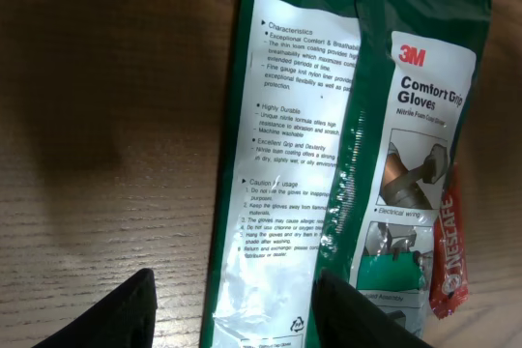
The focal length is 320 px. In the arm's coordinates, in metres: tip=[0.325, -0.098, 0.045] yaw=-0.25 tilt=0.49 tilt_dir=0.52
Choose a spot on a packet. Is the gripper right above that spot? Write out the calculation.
Packet: pixel (295, 49)
Spot straight below the gripper: (187, 232)
Gap right in the picture ≈ 0.046 m
Gap up in the picture ≈ 0.083 m
Picture right, in the arm's axes = (cos(yaw), sin(yaw)) = (cos(-0.25), sin(-0.25)) = (0.969, -0.247)
Picture up, in the arm's axes = (-sin(yaw), cos(yaw)) = (0.247, 0.969)
Move = gap right × picture right + gap up × picture up = 0.046 × (0.969, -0.247) + 0.083 × (0.247, 0.969) = (0.065, 0.069) m
New position = tip + move = (0.325, -0.098) + (0.065, 0.069) = (0.390, -0.029) m
Length of the move = √(0.065² + 0.069²) = 0.095 m
Lined up (within 0.02 m)? 0.095 ≥ 0.02, so no
